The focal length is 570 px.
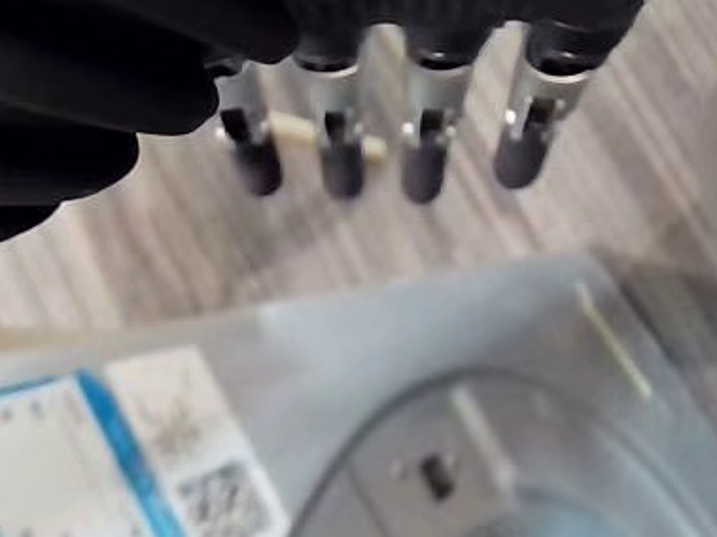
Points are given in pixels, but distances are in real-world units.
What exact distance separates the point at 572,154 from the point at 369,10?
0.630 metres

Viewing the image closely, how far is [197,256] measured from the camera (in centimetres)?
106.1

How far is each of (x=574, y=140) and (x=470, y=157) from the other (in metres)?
0.131

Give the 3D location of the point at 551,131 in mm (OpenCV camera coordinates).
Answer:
(47, -33, 135)

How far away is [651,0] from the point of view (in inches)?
22.06

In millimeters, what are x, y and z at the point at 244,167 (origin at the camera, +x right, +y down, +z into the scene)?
(-34, -30, 176)

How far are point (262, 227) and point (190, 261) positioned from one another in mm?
205

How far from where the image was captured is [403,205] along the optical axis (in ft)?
2.554

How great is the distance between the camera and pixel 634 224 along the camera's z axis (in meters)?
0.608

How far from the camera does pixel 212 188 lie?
1004 millimetres

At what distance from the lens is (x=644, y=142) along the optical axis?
0.590m

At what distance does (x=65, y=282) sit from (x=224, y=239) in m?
0.292

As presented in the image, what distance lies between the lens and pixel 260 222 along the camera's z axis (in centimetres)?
95.0

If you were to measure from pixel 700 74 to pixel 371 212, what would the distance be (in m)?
0.435

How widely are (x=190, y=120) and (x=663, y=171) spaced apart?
62.1 cm

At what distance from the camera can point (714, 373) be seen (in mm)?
584

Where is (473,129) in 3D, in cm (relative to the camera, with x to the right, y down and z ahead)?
(14.4, -17.3, 70.1)

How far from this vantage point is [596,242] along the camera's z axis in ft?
2.089

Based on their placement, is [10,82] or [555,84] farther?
[555,84]
